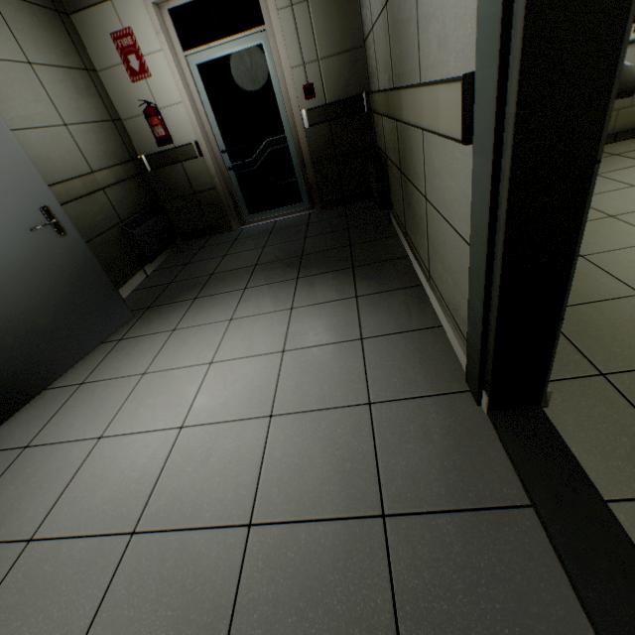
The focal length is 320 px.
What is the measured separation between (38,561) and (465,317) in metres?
2.06

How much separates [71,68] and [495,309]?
15.2ft

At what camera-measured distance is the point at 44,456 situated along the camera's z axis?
1.75 meters

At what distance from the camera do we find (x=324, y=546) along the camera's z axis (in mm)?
1082

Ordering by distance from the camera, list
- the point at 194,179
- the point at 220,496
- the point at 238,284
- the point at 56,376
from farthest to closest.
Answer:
1. the point at 194,179
2. the point at 238,284
3. the point at 56,376
4. the point at 220,496

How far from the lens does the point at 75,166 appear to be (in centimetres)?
314

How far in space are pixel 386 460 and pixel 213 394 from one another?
3.46 feet

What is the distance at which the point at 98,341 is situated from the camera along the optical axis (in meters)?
2.61

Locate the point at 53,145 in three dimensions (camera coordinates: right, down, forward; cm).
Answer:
(-244, -159, 293)

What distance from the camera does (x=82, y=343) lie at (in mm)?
2492

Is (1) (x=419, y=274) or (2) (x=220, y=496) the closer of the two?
(2) (x=220, y=496)

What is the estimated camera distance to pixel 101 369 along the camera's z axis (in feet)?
7.73

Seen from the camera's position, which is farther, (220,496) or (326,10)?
(326,10)

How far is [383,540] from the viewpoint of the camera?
3.47 ft

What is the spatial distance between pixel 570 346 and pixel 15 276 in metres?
3.30

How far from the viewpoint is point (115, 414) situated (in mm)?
1903

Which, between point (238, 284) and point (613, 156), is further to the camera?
point (613, 156)

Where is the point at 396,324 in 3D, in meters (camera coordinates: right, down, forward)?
(0.49, 0.05, 1.97)

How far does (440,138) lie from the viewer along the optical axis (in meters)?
1.37

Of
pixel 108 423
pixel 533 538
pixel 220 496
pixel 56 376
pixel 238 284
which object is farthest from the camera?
pixel 238 284

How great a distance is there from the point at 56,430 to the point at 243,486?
1.39m

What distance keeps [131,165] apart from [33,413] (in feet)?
10.1

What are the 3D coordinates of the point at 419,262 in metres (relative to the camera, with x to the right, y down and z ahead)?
(0.75, -0.41, 2.35)
